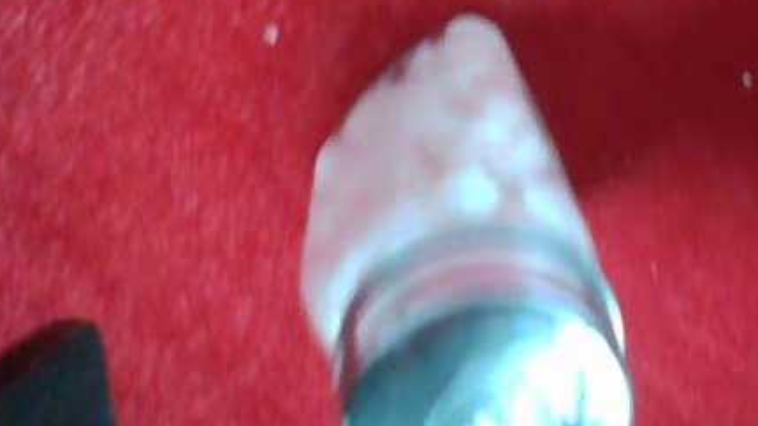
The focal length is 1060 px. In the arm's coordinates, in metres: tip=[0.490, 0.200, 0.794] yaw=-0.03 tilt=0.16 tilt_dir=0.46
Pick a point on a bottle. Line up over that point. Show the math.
Bottle: at (465, 277)
Where the gripper would land: (547, 384)
Error right in the picture ≈ -0.009 m
Error up in the picture ≈ 0.015 m
Picture right, in the arm's axes = (cos(yaw), sin(yaw)) = (cos(-0.03), sin(-0.03)) = (1.000, -0.030)
Picture up, in the arm's axes = (-sin(yaw), cos(yaw)) = (0.030, 1.000)
Move = error right * picture right + error up * picture up = -0.009 * (1.000, -0.030) + 0.015 * (0.030, 1.000) = (-0.009, 0.015) m
Target = tip + move = (0.490, 0.200) + (-0.009, 0.015) = (0.481, 0.215) m
Length of the move = sqrt((-0.009)^2 + 0.015^2) = 0.017 m
Already lined up (within 0.02 m)? 0.017 < 0.02, so yes
